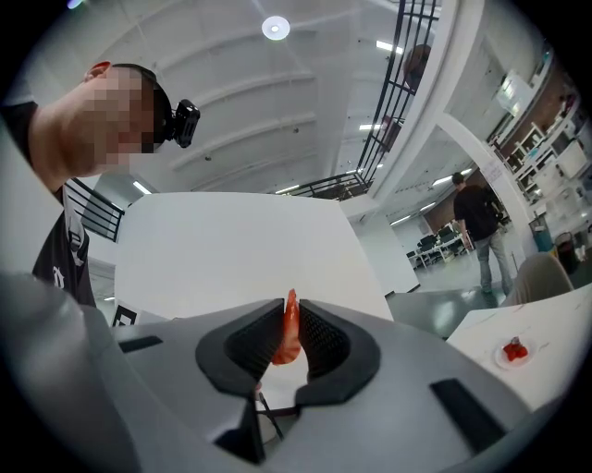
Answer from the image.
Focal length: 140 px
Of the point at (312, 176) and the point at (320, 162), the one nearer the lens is the point at (320, 162).
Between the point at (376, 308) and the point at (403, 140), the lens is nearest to the point at (376, 308).
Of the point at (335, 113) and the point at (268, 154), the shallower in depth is the point at (335, 113).
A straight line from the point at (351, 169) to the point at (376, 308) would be 25.0 feet long.
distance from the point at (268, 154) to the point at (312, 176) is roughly 8.7 feet
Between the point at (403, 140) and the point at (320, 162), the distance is 14.1 feet.
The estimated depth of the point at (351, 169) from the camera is 23.0 feet.
